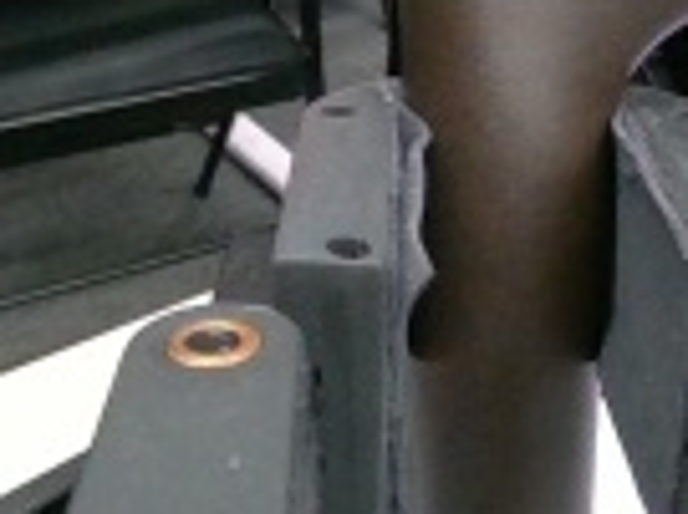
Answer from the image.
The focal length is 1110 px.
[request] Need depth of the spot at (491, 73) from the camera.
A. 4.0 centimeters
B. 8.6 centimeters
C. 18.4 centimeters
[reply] B.
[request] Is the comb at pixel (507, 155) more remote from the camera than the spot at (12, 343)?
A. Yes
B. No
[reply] B.
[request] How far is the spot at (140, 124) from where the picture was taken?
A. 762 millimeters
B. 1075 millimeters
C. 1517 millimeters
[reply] B.
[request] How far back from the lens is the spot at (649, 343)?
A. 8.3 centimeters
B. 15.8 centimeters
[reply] A.
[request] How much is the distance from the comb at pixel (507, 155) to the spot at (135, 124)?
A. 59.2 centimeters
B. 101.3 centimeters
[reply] B.
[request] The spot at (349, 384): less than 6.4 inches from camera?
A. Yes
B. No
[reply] A.
